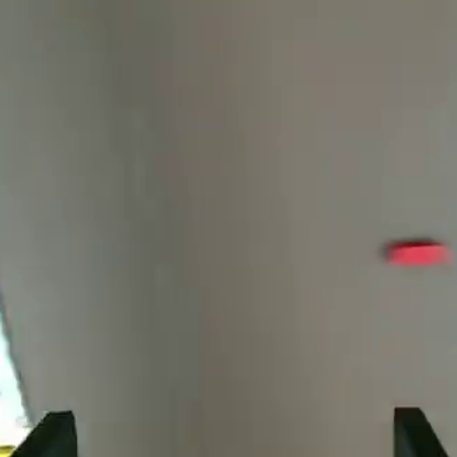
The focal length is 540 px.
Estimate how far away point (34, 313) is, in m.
0.393
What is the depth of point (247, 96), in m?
0.363
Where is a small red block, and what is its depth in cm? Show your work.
Pixel: (410, 254)
Edges: (387, 254), (450, 254)
Size in the image = 450 - 387 = 63 px
Actual size ≈ 4.4 cm
Distance from the camera = focal length · actual size / size in the image = 540 · 4.4 / 63 = 37.7 cm
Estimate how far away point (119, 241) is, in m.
0.382
